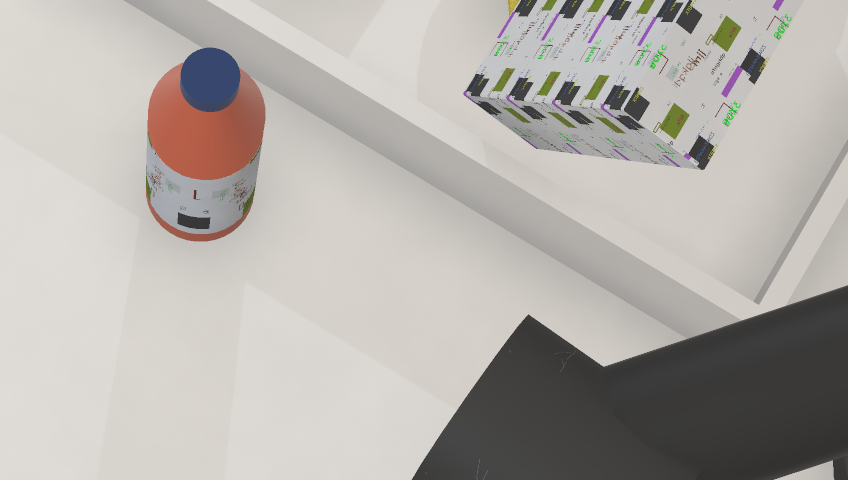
Distance, the bottle near 203,146 to the spot at pixel 750,416 in meters?
0.36
Tell me the distance from the viewpoint to the spot at pixel 581,151. (Unit: meters)
1.54
Please give distance of the spot at pixel 637,344 from the spot at pixel 292,103. (Unit: meters)
0.24
Judge whether the spot at pixel 750,416 lies more than 0.5 m away from the camera. (yes/no)
yes
Compute the norm of the vector from the spot at pixel 192,103 to the spot at pixel 812,382. (Unit: meters)
0.37
What distance is the spot at pixel 292,103 from the camera at in meters?
1.63
